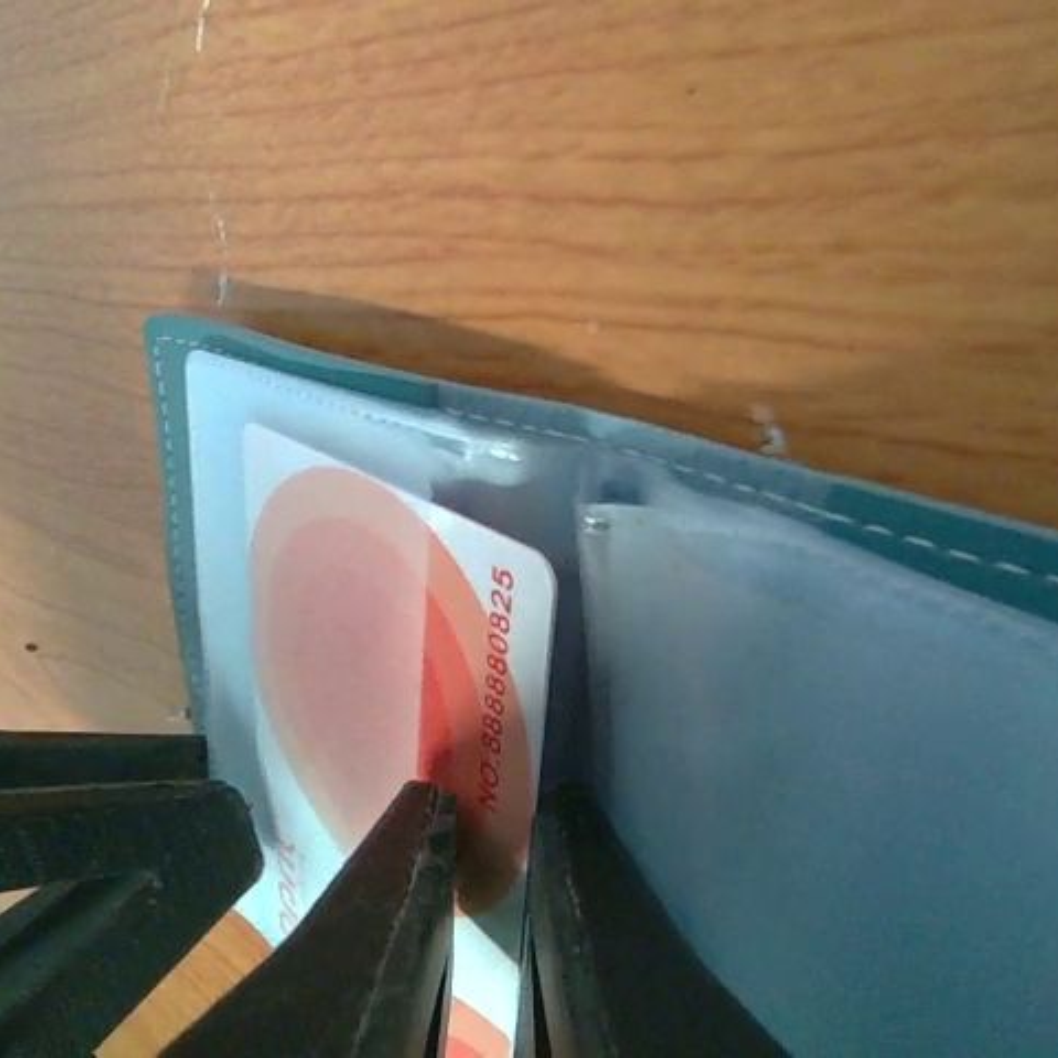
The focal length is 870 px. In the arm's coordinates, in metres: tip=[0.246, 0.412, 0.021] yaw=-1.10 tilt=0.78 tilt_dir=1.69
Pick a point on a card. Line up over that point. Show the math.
Card: pixel (364, 642)
Going straight down, the gripper lands at: (504, 818)
Offset right in the picture: about -0.017 m
Offset up in the picture: about 0.018 m
Picture right, in the arm's axes = (cos(yaw), sin(yaw)) = (cos(-1.10), sin(-1.10)) = (0.454, -0.891)
Picture up, in the arm's axes = (-sin(yaw), cos(yaw)) = (0.891, 0.454)
Move = offset right * picture right + offset up * picture up = -0.017 * (0.454, -0.891) + 0.018 * (0.891, 0.454) = (0.008, 0.023) m
Target = tip + move = (0.246, 0.412) + (0.008, 0.023) = (0.254, 0.435) m
Length of the move = sqrt(0.008^2 + 0.023^2) = 0.024 m
Lined up already (within 0.02 m)? 0.024 >= 0.02, so no
